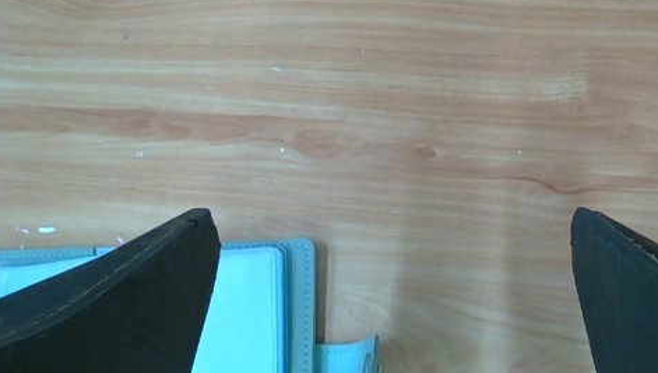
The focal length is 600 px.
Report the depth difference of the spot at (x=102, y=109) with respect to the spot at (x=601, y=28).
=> It's 5.1 centimeters deeper.
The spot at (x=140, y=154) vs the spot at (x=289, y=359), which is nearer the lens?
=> The spot at (x=289, y=359) is closer to the camera.
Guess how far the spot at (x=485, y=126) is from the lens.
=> Looks like 25.1 centimeters.
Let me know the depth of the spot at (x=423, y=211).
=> It's 24.7 centimeters away.
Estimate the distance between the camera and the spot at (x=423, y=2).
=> Its depth is about 27.4 centimeters.
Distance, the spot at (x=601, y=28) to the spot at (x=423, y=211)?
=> Somewhere around 11.3 centimeters.
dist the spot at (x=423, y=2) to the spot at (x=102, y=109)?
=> About 16.3 centimeters.
